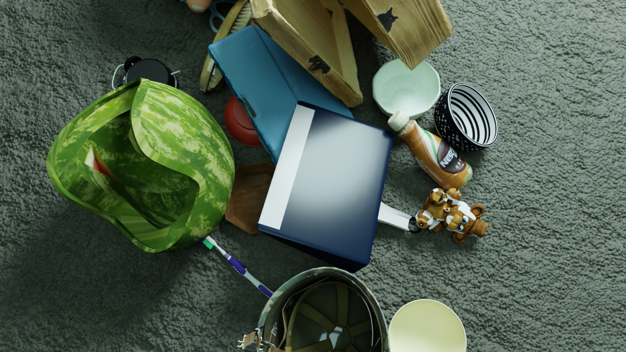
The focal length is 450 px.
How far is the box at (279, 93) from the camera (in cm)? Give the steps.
Edges: (209, 44), (277, 160)
Actual size across the view ≈ 22.7 cm
Size in the image = √((277 - 209)² + (160 - 44)²) = 134 px
Depth = focal length × actual size / size in the image = 450 × 22.7 / 134 = 76.2 cm
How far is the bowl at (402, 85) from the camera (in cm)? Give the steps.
Edges: (372, 89), (441, 89)
Actual size across the view ≈ 12.3 cm
Size in the image = 441 - 372 = 69 px
Depth = focal length × actual size / size in the image = 450 × 12.3 / 69 = 80.2 cm
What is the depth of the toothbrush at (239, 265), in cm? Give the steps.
Edges: (205, 238), (271, 296)
Actual size across the view ≈ 15.0 cm
Size in the image = √((271 - 205)² + (296 - 238)²) = 88 px
Depth = focal length × actual size / size in the image = 450 × 15.0 / 88 = 76.7 cm
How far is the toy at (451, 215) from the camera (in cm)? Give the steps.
Edges: (424, 203), (487, 228)
Actual size across the view ≈ 11.4 cm
Size in the image = √((487 - 424)² + (228 - 203)²) = 68 px
Depth = focal length × actual size / size in the image = 450 × 11.4 / 68 = 75.4 cm
